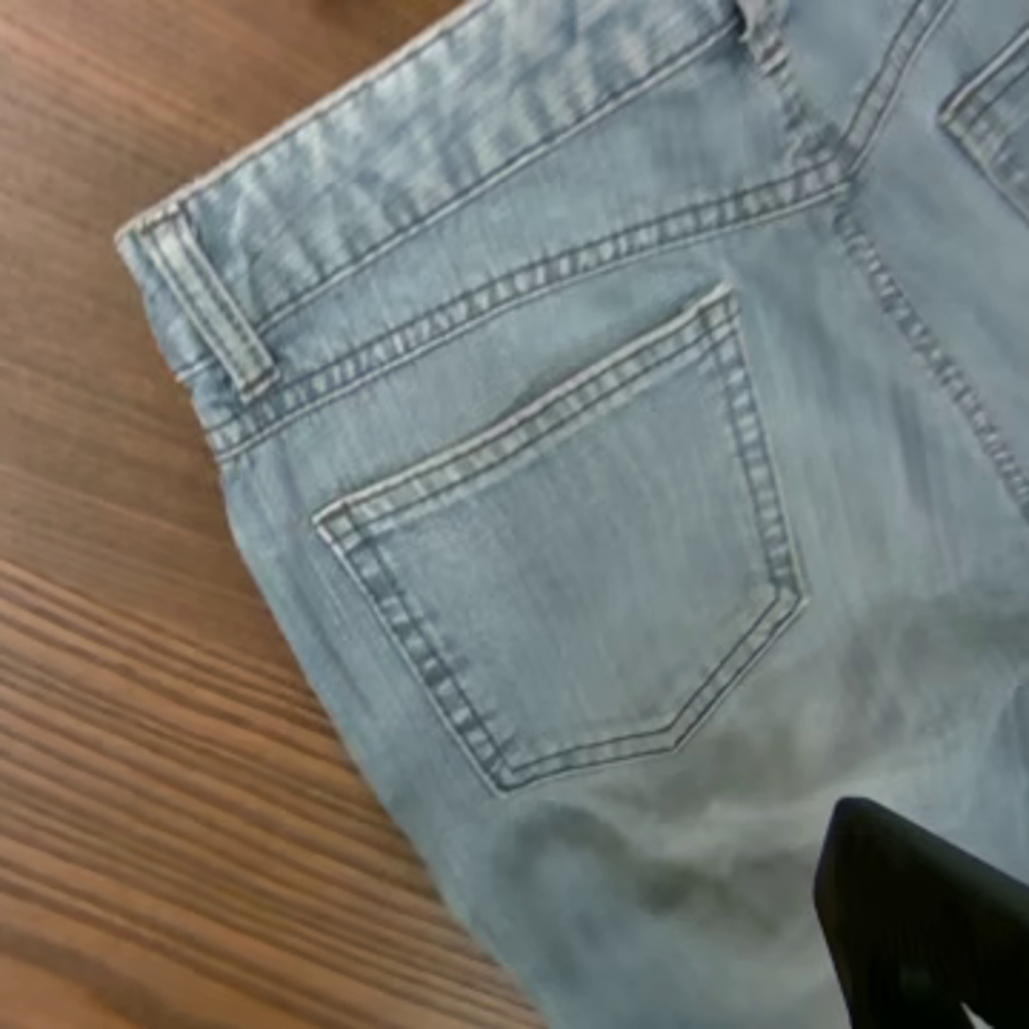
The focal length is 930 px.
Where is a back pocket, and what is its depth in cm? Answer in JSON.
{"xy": [570, 558], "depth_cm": 28.4}
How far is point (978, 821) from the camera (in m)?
0.330
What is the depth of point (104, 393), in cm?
25.4
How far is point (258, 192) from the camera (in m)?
0.246
